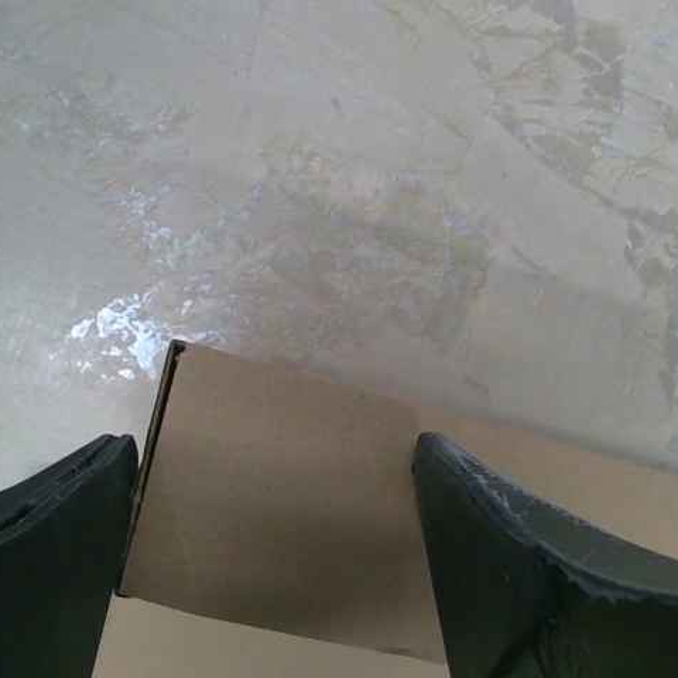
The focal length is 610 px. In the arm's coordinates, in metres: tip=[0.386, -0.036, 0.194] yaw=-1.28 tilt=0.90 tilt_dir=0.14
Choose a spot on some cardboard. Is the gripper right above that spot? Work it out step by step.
Cardboard: at (277, 547)
Where the gripper would land: (273, 447)
Error right in the image ≈ 0.001 m
Error up in the image ≈ -0.023 m
Image right, in the arm's axes = (cos(yaw), sin(yaw)) = (cos(-1.28), sin(-1.28)) = (0.287, -0.958)
Image up, in the arm's axes = (-sin(yaw), cos(yaw)) = (0.958, 0.287)
Move = error right * image right + error up * image up = 0.001 * (0.287, -0.958) + (-0.023) * (0.958, 0.287) = (-0.022, -0.008) m
Target = tip + move = (0.386, -0.036) + (-0.022, -0.008) = (0.364, -0.044) m
Length of the move = sqrt((-0.022)^2 + (-0.008)^2) = 0.023 m
Lined up (within 0.02 m)? 0.023 >= 0.02, so no
